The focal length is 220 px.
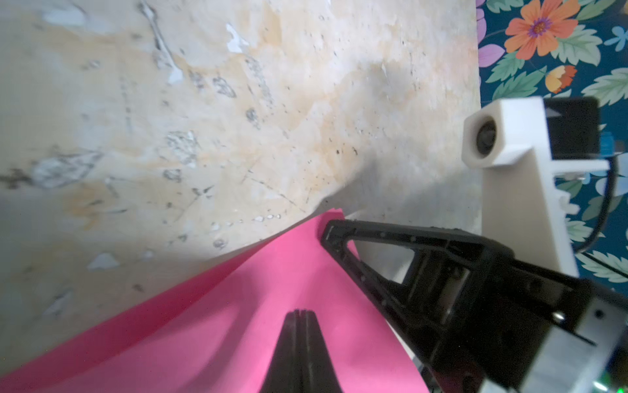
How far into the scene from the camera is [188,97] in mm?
97

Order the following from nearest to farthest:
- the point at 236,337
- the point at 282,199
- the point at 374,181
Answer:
the point at 236,337, the point at 282,199, the point at 374,181

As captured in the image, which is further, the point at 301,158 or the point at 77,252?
the point at 301,158

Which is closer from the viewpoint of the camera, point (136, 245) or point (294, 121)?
point (136, 245)

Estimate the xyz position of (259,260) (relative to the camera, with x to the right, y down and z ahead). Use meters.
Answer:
(-0.023, 0.031, 0.115)

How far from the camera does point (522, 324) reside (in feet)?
0.27

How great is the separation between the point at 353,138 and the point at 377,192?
2.02 inches

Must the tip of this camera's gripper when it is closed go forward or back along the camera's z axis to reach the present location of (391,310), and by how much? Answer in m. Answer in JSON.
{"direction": "forward", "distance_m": 0.028}

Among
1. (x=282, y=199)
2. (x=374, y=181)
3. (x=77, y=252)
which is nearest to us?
(x=77, y=252)

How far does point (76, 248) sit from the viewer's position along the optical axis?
7.5cm

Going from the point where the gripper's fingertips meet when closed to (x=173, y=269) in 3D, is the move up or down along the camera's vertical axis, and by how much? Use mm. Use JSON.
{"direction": "up", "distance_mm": 22}

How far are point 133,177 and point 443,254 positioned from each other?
145 mm

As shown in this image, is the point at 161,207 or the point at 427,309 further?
the point at 427,309

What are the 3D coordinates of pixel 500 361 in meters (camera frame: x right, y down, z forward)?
(0.078, 0.060, 0.086)

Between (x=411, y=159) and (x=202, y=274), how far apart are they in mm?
218

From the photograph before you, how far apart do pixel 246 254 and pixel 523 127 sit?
0.480 ft

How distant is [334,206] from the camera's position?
0.16 metres

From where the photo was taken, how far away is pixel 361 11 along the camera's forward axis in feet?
0.57

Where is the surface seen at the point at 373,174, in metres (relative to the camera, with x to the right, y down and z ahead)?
(0.060, -0.018, 0.187)

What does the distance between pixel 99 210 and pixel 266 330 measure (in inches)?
3.46

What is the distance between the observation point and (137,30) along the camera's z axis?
0.09m

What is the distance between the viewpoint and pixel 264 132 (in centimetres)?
12.0

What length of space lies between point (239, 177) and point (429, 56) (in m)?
0.27

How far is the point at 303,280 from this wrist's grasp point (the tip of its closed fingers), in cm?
3.3

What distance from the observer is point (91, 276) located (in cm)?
7.8

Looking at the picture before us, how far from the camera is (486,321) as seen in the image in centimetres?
9.7

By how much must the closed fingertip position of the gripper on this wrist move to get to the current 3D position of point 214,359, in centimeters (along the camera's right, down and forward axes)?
(-4.0, 1.7, 0.2)
